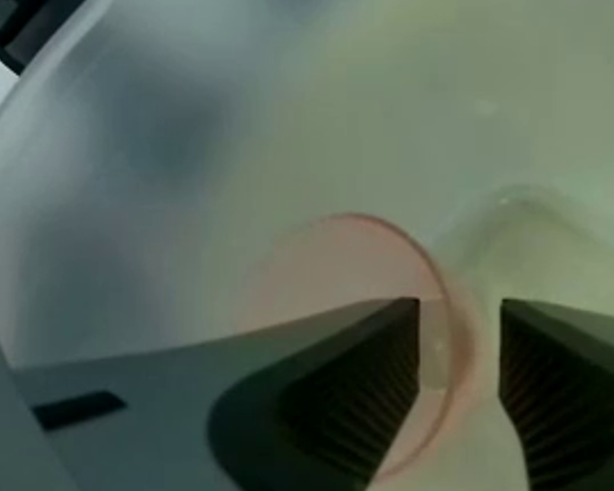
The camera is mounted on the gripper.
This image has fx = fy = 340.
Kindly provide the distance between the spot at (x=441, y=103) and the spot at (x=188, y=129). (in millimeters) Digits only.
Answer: 276
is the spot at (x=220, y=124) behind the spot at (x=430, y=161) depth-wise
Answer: yes
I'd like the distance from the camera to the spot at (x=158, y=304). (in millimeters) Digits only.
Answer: 449
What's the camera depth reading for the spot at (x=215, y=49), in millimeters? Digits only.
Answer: 332
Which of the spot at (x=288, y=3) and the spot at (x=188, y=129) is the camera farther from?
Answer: spot at (x=188, y=129)
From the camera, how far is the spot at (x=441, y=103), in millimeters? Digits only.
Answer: 219
